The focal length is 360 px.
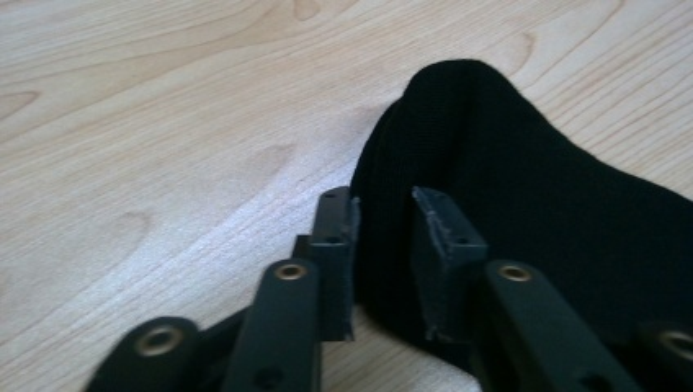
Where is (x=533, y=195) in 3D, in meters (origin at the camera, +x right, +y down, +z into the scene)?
(0.056, 0.000, 0.106)

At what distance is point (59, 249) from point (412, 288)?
0.104m

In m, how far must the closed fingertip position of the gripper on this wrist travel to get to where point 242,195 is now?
0.044

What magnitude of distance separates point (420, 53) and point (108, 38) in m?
0.124

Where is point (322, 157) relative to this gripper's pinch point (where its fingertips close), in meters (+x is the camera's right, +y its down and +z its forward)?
(-0.018, -0.021, 0.010)

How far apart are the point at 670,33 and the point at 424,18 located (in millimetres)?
114

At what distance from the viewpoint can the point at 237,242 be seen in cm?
11.0

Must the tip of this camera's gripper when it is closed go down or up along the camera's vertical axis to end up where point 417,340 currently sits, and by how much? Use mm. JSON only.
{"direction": "down", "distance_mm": 32}

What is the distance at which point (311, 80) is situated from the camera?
13.6 centimetres

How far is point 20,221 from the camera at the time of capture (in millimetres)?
108

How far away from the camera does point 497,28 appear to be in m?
0.155

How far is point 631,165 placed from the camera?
0.431ft

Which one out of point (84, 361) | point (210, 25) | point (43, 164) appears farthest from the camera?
point (210, 25)

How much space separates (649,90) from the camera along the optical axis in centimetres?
14.7

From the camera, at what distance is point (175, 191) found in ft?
0.377

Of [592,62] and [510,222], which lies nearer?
[510,222]

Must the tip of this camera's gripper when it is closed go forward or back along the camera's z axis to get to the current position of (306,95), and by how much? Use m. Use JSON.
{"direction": "forward", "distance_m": 0.020}

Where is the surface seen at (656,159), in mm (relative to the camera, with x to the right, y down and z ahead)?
(117, -14, 133)

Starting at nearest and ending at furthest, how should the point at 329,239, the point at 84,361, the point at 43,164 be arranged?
the point at 329,239, the point at 84,361, the point at 43,164

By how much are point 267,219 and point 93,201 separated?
2.17 inches

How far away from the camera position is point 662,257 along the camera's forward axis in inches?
3.92

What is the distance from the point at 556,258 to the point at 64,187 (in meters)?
0.151

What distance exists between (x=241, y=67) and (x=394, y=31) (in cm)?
6.5

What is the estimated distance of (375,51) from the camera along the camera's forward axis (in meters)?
0.144

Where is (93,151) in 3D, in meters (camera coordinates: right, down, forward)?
(-0.085, -0.015, 0.118)
